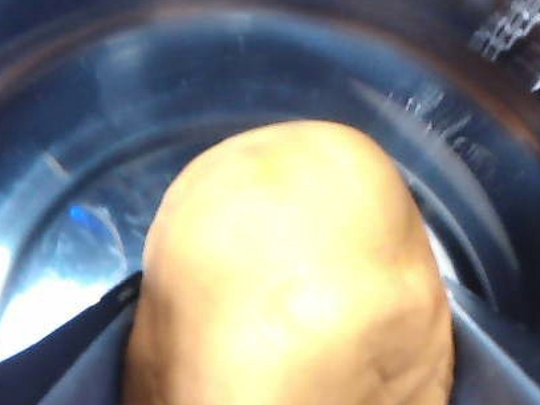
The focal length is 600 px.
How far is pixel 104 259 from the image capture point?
0.178m

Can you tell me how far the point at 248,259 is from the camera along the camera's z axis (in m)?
0.088

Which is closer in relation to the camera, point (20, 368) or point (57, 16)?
point (20, 368)

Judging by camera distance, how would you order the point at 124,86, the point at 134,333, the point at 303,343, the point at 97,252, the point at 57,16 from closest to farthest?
the point at 303,343 < the point at 134,333 < the point at 57,16 < the point at 124,86 < the point at 97,252

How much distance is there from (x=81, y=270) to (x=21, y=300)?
0.017 metres

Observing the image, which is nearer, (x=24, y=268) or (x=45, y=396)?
(x=45, y=396)

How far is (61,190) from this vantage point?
0.168 m

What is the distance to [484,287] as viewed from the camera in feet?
0.560

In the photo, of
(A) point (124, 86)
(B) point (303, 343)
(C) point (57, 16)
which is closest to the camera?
(B) point (303, 343)

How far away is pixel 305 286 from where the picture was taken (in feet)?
0.276

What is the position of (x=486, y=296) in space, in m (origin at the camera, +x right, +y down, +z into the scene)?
(0.062, 0.027, 0.171)

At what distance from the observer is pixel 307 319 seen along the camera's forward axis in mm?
82

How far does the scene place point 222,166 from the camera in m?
0.099

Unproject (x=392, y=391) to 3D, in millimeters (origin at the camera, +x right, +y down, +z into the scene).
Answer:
(18, 28, 90)

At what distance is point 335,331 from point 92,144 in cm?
10.4

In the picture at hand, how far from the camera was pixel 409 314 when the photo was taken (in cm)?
9.0

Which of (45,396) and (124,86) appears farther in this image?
(124,86)

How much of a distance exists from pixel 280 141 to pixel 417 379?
4.4cm

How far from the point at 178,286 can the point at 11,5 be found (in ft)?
0.230

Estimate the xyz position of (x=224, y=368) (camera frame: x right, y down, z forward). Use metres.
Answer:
(-0.006, 0.023, 0.084)

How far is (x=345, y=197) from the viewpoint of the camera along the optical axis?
92mm

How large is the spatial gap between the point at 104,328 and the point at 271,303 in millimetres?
35
